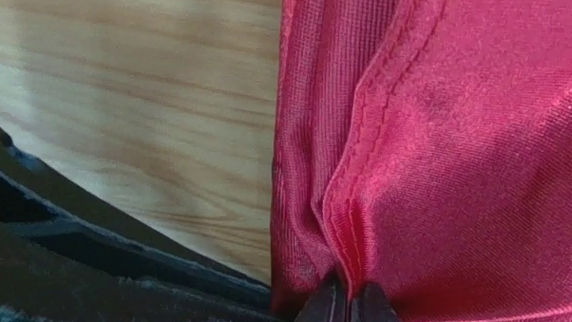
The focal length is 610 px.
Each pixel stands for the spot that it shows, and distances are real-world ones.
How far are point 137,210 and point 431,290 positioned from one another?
0.252 ft

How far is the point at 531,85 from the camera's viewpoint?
113 mm

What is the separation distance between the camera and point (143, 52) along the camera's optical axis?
13.9cm

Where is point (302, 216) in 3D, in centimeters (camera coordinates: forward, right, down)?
(13.4, 0.4, 1.2)

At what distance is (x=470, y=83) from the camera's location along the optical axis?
0.383ft

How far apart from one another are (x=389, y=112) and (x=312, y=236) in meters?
0.03

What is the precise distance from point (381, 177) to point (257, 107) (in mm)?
31

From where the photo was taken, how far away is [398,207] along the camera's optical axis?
0.13m

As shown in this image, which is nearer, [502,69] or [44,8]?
[502,69]

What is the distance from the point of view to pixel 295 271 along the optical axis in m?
0.14

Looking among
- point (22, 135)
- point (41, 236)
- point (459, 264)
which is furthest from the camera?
point (22, 135)

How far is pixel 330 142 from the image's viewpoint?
126 millimetres

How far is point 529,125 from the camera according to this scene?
0.12 metres

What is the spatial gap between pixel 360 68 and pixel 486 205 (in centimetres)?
3.8

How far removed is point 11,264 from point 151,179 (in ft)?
0.23

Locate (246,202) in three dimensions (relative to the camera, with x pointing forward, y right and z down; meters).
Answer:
(0.149, -0.009, 0.010)

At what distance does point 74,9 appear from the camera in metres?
0.14

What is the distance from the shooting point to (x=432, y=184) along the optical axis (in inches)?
4.96

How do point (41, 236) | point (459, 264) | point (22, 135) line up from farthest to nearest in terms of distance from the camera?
point (22, 135), point (459, 264), point (41, 236)

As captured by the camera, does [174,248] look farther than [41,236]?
Yes

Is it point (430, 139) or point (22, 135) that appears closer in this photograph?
point (430, 139)

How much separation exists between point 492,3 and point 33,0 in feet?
0.32

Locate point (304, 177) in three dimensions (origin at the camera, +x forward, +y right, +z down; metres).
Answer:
(0.132, 0.004, 0.004)
